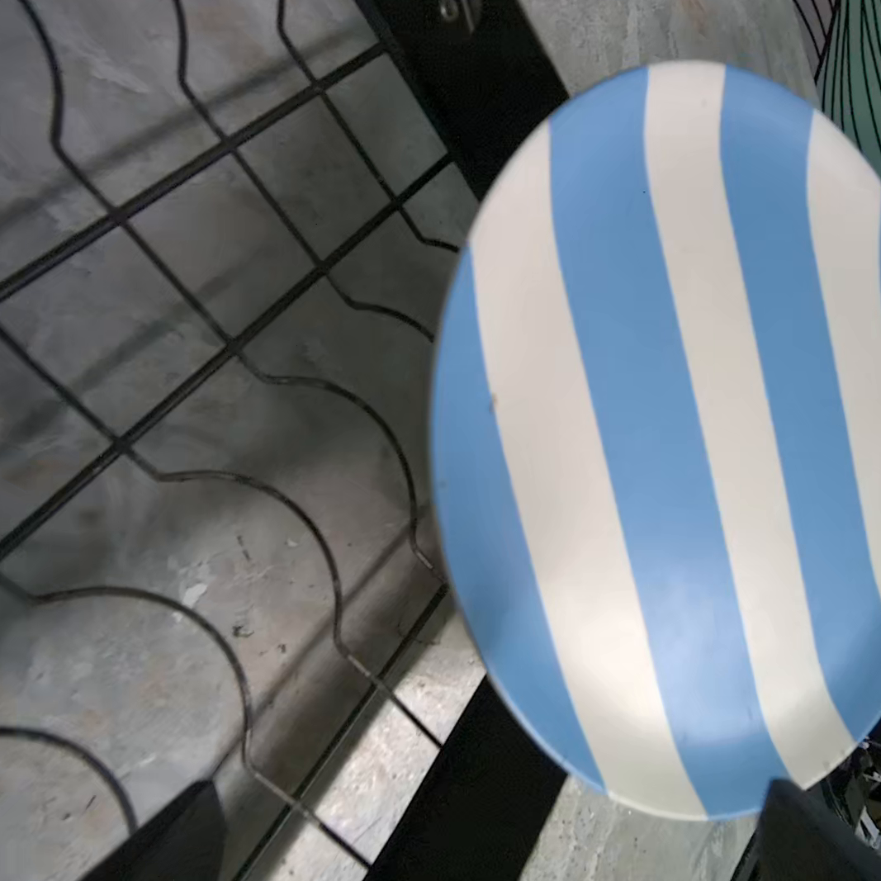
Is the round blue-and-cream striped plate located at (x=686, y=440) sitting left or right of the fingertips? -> right
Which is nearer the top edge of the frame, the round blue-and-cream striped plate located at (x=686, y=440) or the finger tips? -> the round blue-and-cream striped plate located at (x=686, y=440)
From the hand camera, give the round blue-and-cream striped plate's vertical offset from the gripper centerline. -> 1.1 inches up
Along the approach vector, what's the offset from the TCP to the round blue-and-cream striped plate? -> approximately 3.2 inches
